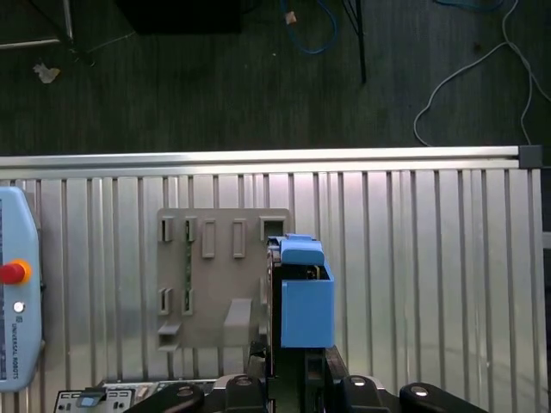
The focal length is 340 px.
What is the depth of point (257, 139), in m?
1.376
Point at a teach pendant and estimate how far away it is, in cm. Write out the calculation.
Pixel: (13, 293)
Edges: (21, 190), (21, 390)
Apparent span = 390 − 190 = 200 px
Physical span ≈ 28.6 cm
Depth = focal length × physical span ÷ apparent span = 340 × 28.6 ÷ 200 = 48.6 cm
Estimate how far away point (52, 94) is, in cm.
134.2
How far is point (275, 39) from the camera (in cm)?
138.8
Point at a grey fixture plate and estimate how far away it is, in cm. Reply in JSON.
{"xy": [216, 285], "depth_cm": 52.7}
